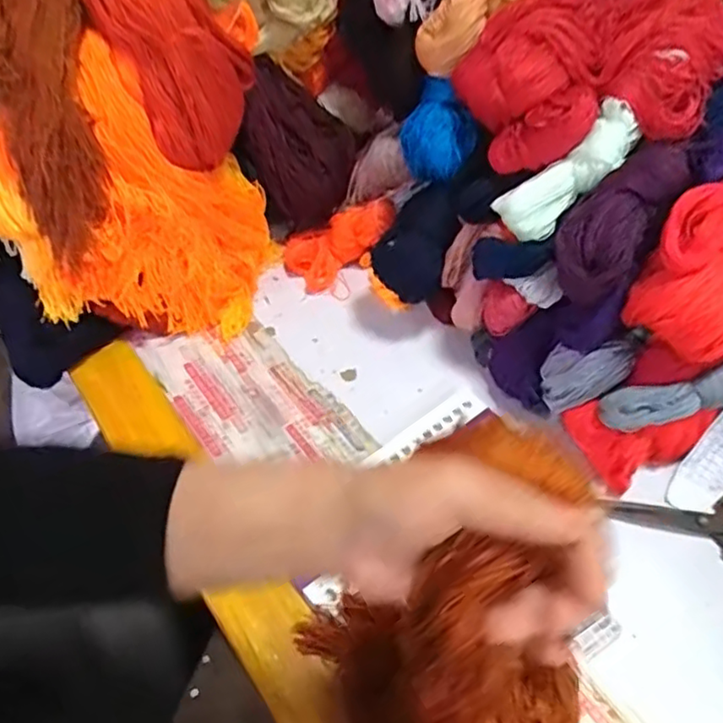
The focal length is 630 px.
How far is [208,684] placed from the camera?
3.439 ft

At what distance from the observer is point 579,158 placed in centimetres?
53.9

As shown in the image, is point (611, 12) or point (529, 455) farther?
point (611, 12)

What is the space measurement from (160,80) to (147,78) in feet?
0.038

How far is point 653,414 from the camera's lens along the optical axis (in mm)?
537

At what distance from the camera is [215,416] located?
0.610 m

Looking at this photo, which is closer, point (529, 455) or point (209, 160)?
point (529, 455)

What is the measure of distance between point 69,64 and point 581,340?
504 mm

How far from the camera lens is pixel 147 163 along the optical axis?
0.580m

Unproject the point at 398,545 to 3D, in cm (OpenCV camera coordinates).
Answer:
(1.6, 7.9, 27.4)

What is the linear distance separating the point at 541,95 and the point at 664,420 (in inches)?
11.68

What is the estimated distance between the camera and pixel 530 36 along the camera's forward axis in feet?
1.797

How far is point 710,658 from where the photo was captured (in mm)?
493

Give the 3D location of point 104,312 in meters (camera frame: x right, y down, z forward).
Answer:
(-0.255, -0.049, 0.630)

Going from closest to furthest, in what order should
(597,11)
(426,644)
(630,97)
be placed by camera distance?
1. (426,644)
2. (630,97)
3. (597,11)

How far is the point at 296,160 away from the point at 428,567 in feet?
1.772

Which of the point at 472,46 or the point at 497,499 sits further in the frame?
the point at 472,46

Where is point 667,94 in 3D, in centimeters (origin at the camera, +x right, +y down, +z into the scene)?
(25.0, -21.8, 51.8)

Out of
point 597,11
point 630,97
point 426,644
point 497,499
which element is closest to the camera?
point 497,499

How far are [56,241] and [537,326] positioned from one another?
1.462ft

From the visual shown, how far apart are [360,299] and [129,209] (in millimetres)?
256

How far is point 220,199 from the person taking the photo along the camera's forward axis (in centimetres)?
64.0

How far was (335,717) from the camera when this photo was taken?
0.453 m
